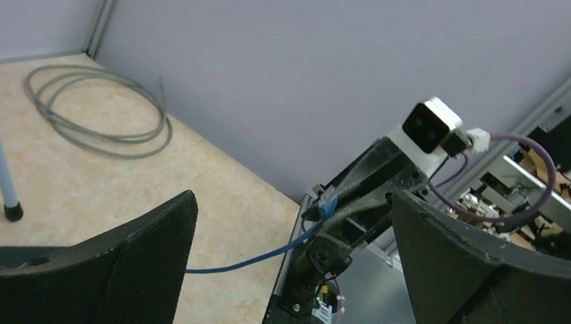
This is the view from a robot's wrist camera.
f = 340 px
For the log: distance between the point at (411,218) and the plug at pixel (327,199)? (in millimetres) 141 millimeters
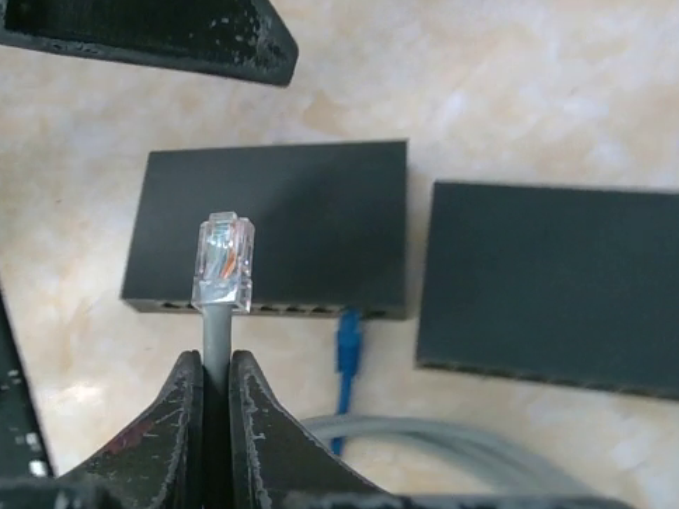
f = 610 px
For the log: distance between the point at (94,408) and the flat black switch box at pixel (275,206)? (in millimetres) 158 millimeters
